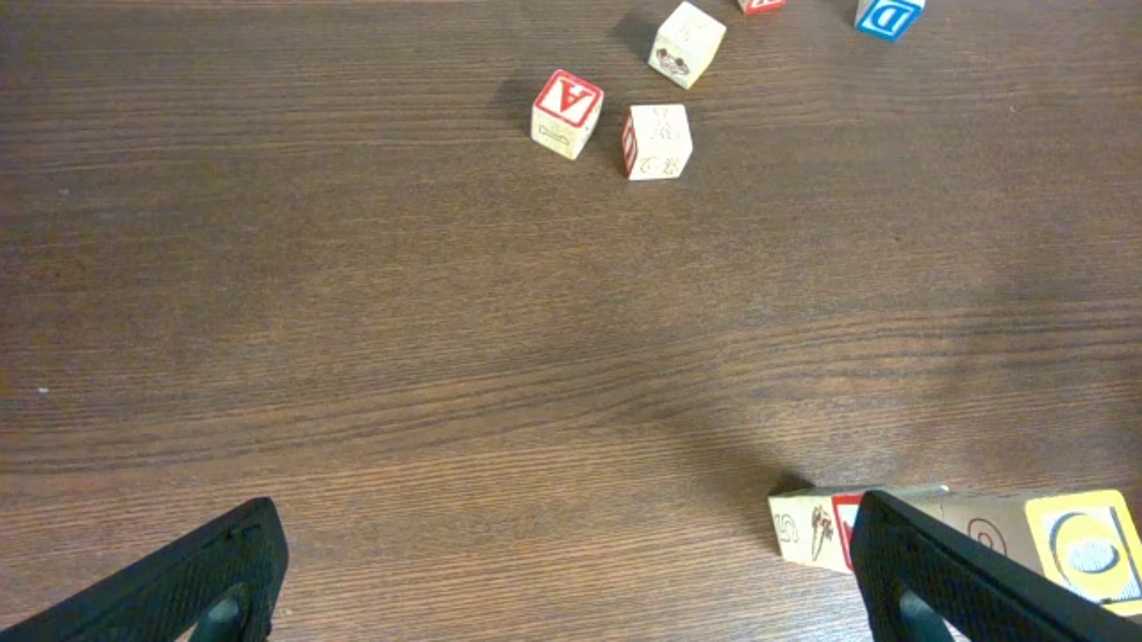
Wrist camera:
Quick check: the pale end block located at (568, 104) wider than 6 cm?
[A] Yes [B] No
B
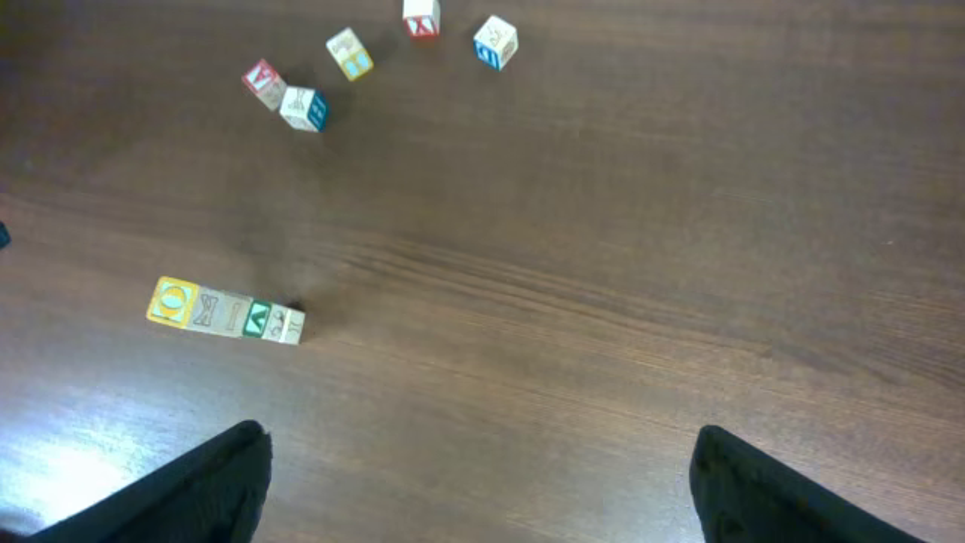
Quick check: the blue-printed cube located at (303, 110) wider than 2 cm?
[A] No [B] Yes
B
